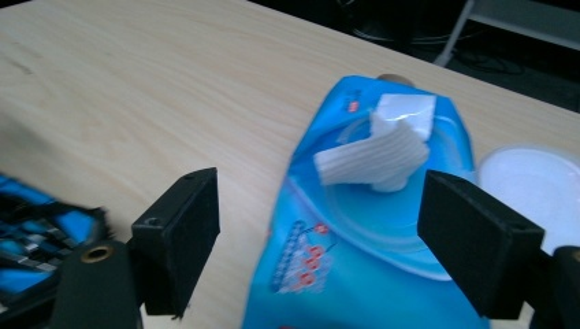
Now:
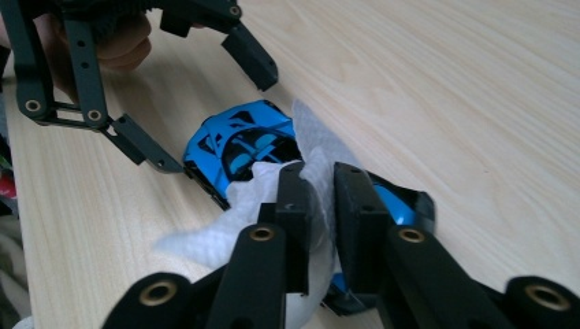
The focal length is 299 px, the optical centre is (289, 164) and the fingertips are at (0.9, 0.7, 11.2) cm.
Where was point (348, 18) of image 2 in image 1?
[97, 90]
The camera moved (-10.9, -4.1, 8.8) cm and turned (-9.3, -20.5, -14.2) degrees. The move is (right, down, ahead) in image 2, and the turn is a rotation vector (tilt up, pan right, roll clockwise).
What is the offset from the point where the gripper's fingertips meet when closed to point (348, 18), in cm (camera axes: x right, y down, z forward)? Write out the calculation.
Match in image 1: (97, 90)
Lens distortion: small
Without the rotation = (97, 90) rotated by (9.3, 20.5, 14.2) degrees = (243, 20)
Parallax in x = 243 - 348 = -105 px
Pixels from centre = 243 - 289 = -46 px
Depth = (focal length × move right - pixels from centre × move ahead) / parallax = (299 × (-10.9) - (-46) × 8.8) / (-105) = (-3259.1 - (-404.8)) / (-105) = -2854.3 / (-105) = 27.2 cm
Right of the camera = (x - centre x) × depth / focal length = (348 - 289) × 27.2 / 299 = 5.4 cm
Down from the camera = (y - centre y) × depth / focal length = (18 - 164) × 27.2 / 299 = -13.3 cm
From the fingertips = (right, down, depth) - fingertips = (5.4, -13.3, 27.2) - (0.9, 0.7, 11.2) = (4.5, -14.0, 16.0) cm
Is that point where the fingertips would close? no
